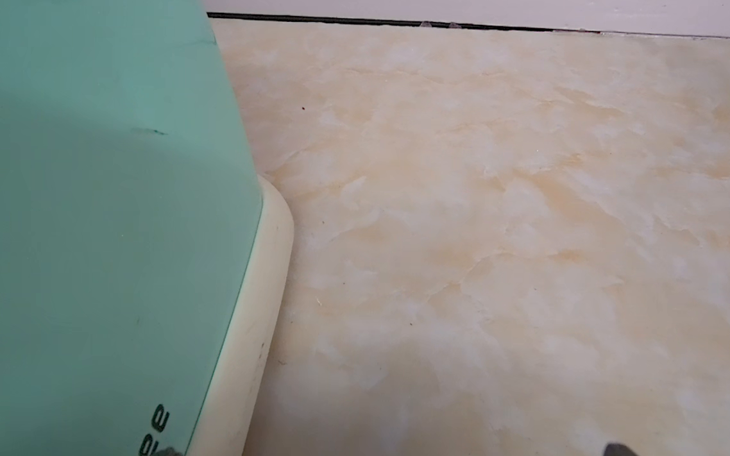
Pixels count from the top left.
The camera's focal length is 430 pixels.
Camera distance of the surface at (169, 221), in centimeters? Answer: approx. 11.8 cm
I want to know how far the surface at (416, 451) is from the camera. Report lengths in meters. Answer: approx. 0.163 m
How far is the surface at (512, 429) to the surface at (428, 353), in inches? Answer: approx. 1.7 in
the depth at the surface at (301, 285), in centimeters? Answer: approx. 21.3 cm
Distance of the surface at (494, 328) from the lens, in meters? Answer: approx. 0.194 m
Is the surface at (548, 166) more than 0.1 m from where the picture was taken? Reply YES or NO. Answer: YES
